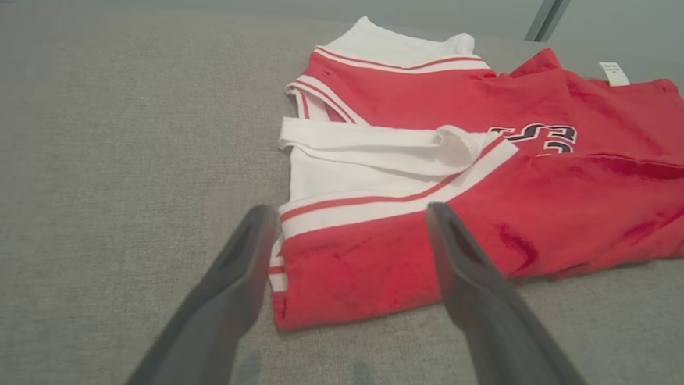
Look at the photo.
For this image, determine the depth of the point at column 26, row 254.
About 7 in.
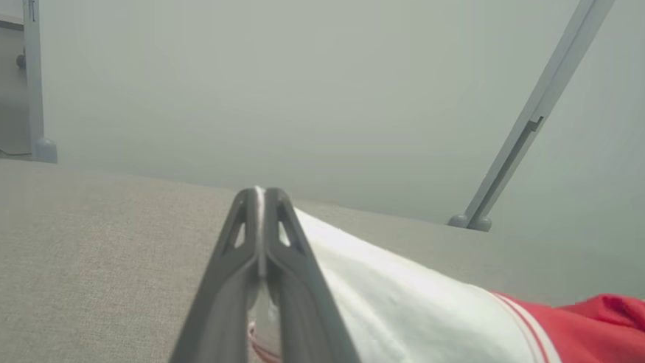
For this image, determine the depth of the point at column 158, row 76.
About 25 in.
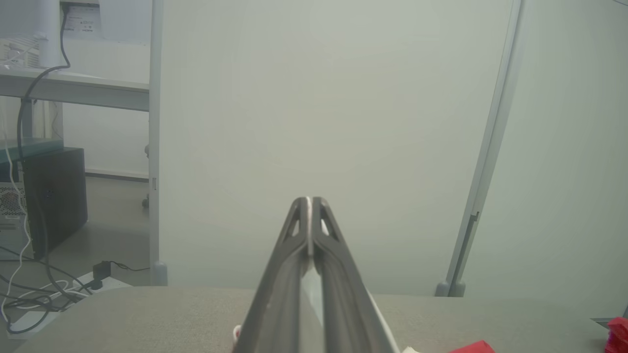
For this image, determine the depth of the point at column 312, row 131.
About 27 in.
